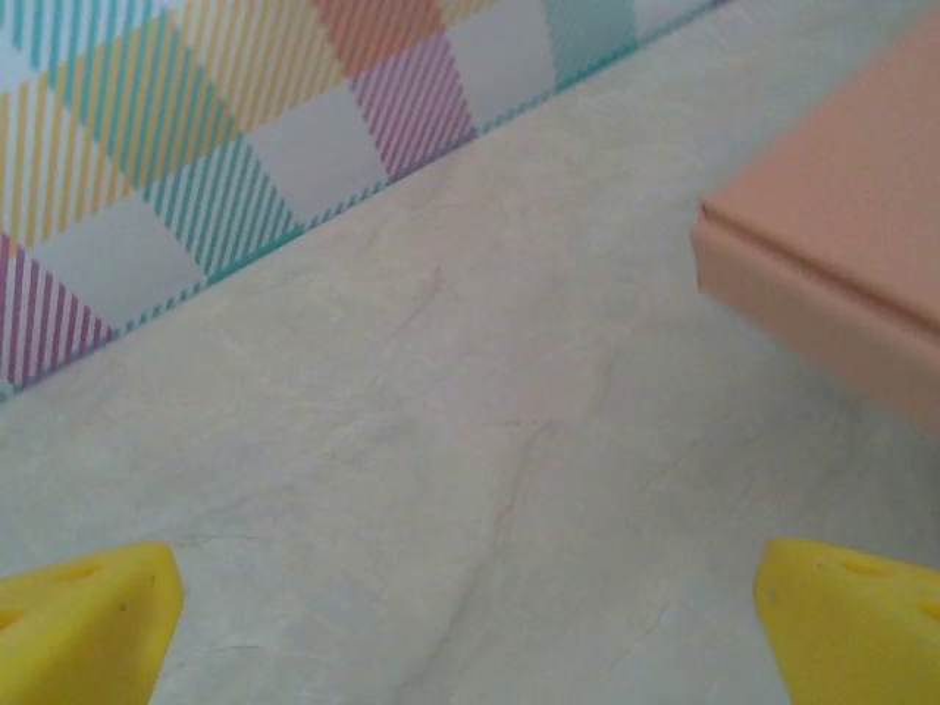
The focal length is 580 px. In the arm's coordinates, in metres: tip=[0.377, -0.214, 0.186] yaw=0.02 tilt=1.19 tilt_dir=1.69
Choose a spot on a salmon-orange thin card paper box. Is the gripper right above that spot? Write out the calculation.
Salmon-orange thin card paper box: pixel (817, 243)
Going straight down, the gripper lands: below the picture
Error right in the picture ≈ 0.092 m
Error up in the picture ≈ 0.091 m
Picture right, in the arm's axes = (cos(yaw), sin(yaw)) = (cos(0.02), sin(0.02)) = (1.000, 0.020)
Picture up, in the arm's axes = (-sin(yaw), cos(yaw)) = (-0.020, 1.000)
Move = error right × picture right + error up × picture up = 0.092 × (1.000, 0.020) + 0.091 × (-0.020, 1.000) = (0.090, 0.093) m
New position = tip + move = (0.377, -0.214) + (0.090, 0.093) = (0.467, -0.121) m
Distance to move = √(0.090² + 0.093²) = 0.129 m
Lined up (within 0.02 m)? 0.129 ≥ 0.02, so no
